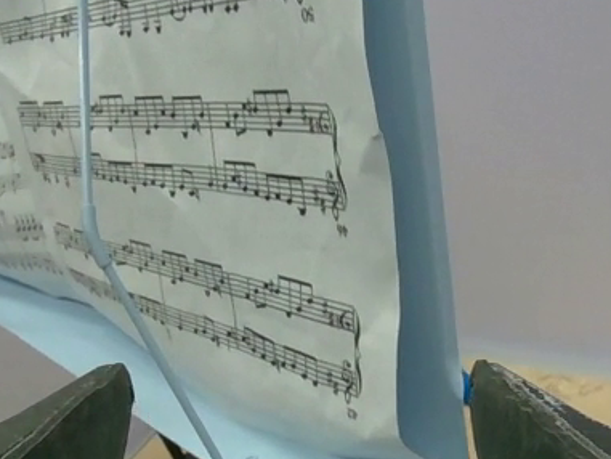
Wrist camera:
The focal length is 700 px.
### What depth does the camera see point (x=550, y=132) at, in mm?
756 millimetres or so.

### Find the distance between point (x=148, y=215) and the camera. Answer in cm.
I'd estimate 24.2 centimetres.

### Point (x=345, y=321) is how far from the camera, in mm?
The depth is 183 millimetres.

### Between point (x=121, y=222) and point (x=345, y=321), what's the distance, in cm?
11.1 centimetres

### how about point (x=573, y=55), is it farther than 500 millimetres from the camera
Yes

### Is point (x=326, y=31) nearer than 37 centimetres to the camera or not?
Yes

